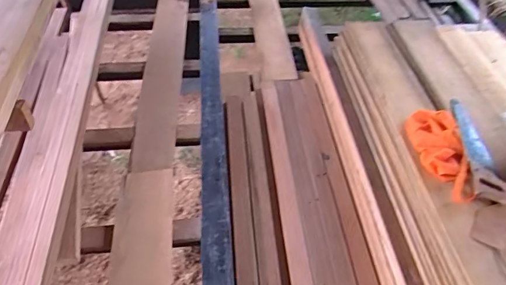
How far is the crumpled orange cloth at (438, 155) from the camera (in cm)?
134.2
